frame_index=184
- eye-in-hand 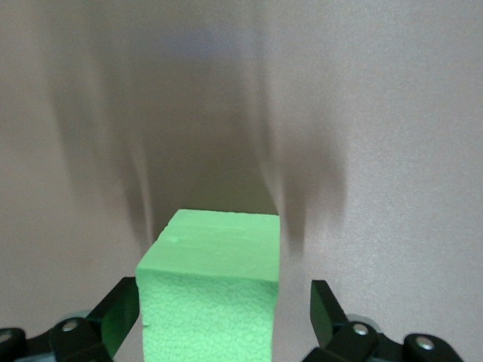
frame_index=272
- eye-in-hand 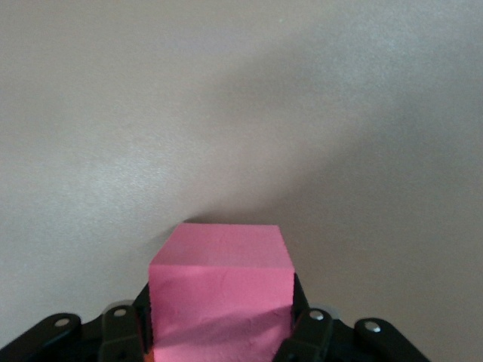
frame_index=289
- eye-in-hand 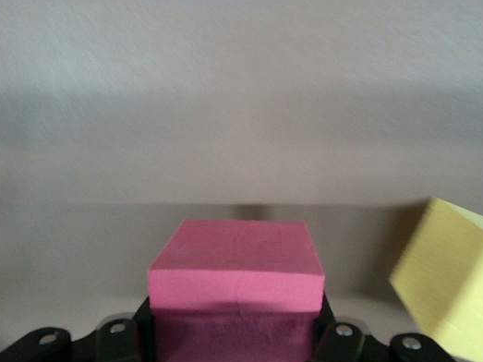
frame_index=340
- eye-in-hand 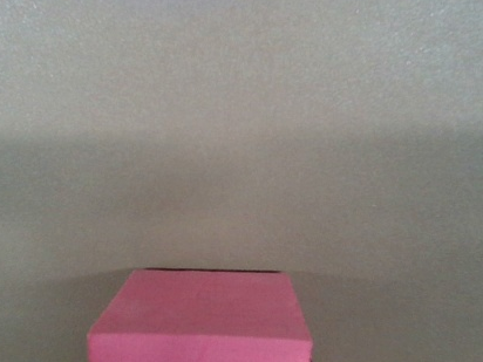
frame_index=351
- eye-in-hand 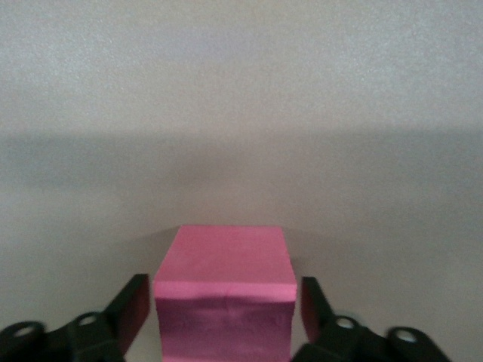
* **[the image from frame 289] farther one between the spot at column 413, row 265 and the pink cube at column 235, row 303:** The spot at column 413, row 265
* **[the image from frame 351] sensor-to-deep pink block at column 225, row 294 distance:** 118 mm
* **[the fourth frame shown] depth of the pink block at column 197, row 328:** 122 mm
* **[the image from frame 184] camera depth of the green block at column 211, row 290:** 114 mm
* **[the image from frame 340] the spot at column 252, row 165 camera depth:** 170 mm
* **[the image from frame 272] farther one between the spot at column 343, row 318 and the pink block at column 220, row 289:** The spot at column 343, row 318
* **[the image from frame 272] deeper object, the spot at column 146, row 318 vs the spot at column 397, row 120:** The spot at column 397, row 120
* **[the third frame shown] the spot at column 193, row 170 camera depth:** 216 mm
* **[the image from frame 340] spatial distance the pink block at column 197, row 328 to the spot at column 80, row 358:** 92 mm
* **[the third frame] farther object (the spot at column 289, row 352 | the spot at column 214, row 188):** The spot at column 214, row 188
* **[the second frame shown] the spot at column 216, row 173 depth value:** 176 mm
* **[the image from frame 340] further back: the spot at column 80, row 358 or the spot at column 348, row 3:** The spot at column 80, row 358
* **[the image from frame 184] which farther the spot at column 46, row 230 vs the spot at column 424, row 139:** The spot at column 46, row 230
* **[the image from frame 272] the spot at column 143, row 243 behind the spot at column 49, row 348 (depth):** 90 mm
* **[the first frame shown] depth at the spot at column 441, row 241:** 157 mm
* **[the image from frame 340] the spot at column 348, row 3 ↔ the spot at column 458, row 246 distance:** 100 mm
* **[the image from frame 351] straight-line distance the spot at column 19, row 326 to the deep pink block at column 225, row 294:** 72 mm
